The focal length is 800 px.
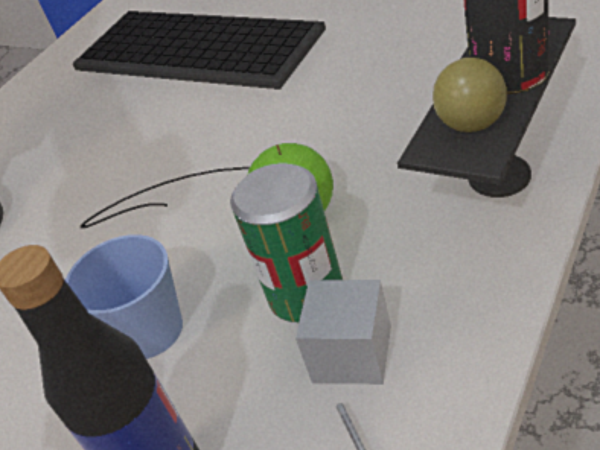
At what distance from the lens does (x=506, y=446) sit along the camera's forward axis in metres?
0.54

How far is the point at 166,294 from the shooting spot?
640 millimetres

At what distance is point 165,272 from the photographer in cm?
63.0

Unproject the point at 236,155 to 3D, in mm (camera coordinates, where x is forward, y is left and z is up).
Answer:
(847, 66, 73)

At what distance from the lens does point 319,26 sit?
98.0 cm

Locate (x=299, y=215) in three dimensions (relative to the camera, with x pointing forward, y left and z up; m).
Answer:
(0.581, 0.000, 0.007)

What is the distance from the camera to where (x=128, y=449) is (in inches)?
19.38

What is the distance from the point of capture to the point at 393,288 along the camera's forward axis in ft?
2.18

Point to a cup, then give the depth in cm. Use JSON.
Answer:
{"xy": [125, 280], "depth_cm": 69.1}

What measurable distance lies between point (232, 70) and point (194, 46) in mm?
86

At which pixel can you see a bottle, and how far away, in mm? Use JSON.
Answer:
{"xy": [104, 386], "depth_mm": 461}

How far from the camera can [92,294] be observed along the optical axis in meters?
0.67

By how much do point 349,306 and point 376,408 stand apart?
77 millimetres

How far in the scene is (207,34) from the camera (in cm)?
101.7
